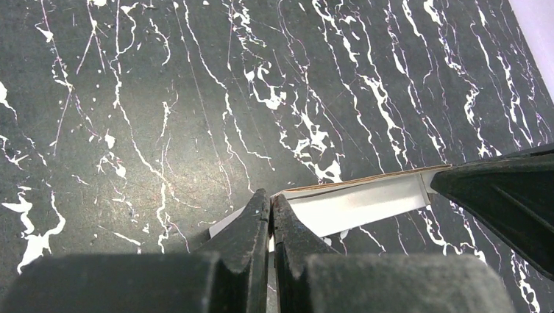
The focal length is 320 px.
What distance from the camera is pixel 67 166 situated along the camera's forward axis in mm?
197

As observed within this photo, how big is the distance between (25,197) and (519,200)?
277 mm

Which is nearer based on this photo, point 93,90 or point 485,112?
point 93,90

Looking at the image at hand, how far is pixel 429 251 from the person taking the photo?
1.038 feet

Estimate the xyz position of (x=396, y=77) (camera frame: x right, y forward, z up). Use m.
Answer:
(0.137, 0.364, 0.090)

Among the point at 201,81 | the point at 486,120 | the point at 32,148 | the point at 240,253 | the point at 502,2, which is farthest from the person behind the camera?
the point at 502,2

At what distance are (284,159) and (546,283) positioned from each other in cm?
38.6

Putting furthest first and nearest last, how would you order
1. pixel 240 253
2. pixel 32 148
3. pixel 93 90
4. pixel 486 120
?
pixel 486 120 > pixel 93 90 > pixel 32 148 > pixel 240 253

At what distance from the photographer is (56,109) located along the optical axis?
0.666 ft

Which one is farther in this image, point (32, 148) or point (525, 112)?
point (525, 112)

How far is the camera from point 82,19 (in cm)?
22.5

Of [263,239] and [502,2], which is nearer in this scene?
[263,239]

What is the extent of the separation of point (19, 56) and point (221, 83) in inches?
5.24

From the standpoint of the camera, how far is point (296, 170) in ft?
0.891

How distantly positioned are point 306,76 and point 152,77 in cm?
13.9

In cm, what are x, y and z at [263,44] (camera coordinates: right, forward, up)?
(-1.2, 29.2, 10.2)

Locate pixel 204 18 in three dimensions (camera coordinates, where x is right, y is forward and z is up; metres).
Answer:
(-0.062, 0.270, 0.117)

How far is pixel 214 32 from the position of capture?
0.271m

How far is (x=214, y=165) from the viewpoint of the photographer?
0.241 meters

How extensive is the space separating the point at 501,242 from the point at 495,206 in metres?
0.254

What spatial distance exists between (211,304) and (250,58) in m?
0.266

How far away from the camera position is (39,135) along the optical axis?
19.5 centimetres

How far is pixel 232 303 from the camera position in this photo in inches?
1.84
